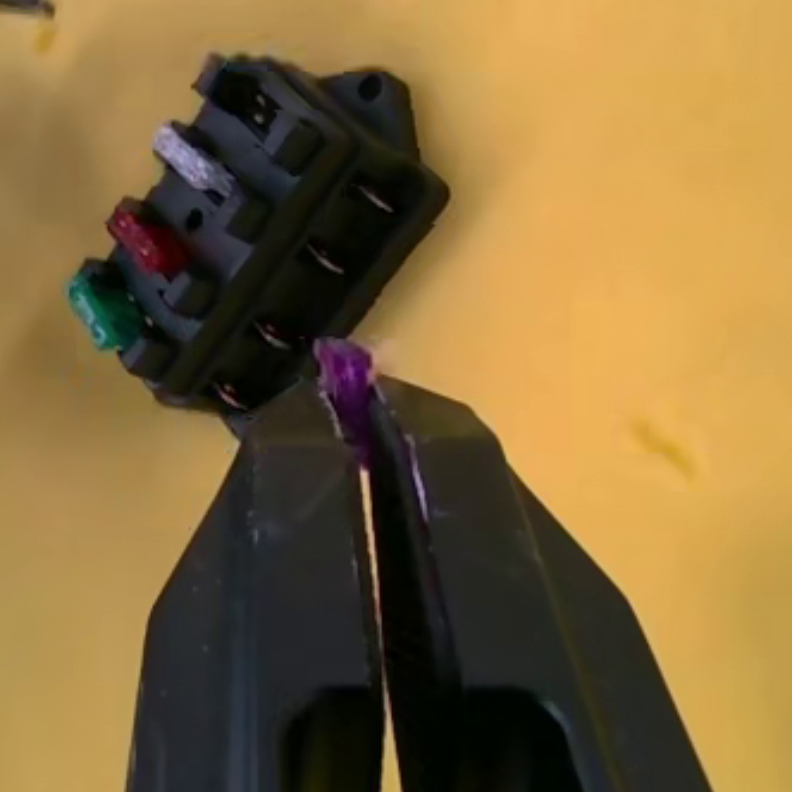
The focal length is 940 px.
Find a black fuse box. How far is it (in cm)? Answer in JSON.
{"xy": [297, 196], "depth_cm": 16.6}
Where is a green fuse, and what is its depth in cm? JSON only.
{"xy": [106, 308], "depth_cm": 18.7}
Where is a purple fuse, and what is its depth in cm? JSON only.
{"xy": [344, 361], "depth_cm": 9.6}
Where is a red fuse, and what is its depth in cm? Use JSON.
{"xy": [158, 254], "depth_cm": 17.9}
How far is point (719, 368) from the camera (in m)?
0.139
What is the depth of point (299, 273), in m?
0.174
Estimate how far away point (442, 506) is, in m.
0.071
